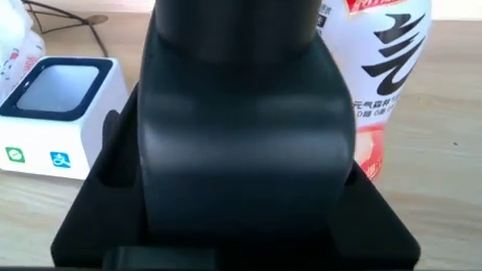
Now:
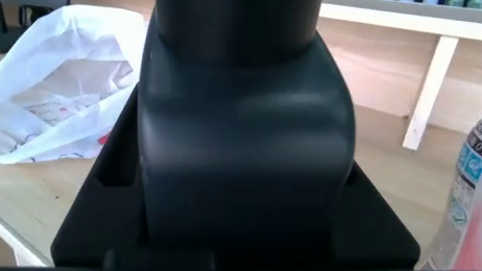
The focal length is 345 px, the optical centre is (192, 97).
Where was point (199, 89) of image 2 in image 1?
on the gripper
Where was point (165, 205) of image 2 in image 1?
on the gripper
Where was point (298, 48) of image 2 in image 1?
on the gripper
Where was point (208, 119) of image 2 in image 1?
on the gripper
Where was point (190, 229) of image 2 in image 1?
on the gripper
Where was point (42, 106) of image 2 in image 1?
out of view
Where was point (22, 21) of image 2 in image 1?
out of view
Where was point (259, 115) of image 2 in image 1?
on the gripper
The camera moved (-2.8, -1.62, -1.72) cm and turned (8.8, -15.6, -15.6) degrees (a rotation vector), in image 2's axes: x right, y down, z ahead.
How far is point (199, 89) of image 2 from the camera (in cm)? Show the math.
In image 1: it moves with the camera, so can't triangulate
Depth ≈ 6.2 cm
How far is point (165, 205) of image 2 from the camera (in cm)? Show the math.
In image 1: it moves with the camera, so can't triangulate
Depth ≈ 6.5 cm
